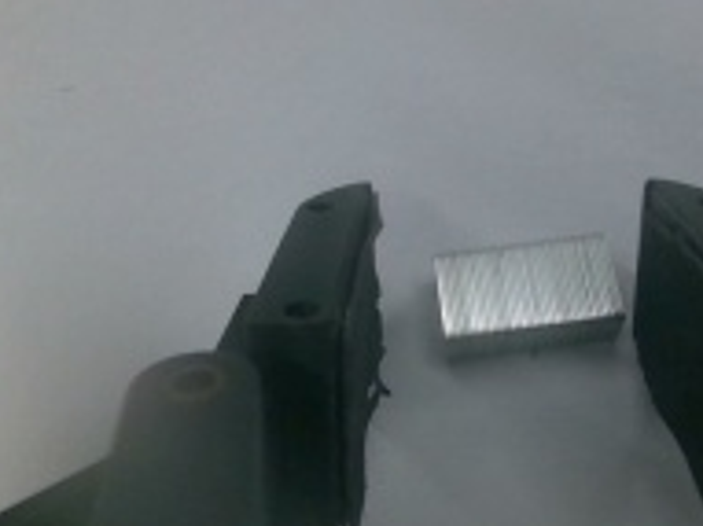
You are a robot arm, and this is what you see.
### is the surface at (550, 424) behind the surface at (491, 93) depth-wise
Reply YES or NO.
NO

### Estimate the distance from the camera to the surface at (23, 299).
123 millimetres

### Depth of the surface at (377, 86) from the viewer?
132 millimetres

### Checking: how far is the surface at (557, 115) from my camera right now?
126 millimetres

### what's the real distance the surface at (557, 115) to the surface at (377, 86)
30 millimetres

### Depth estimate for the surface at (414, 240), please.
119 millimetres

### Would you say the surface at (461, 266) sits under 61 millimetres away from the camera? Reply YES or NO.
NO

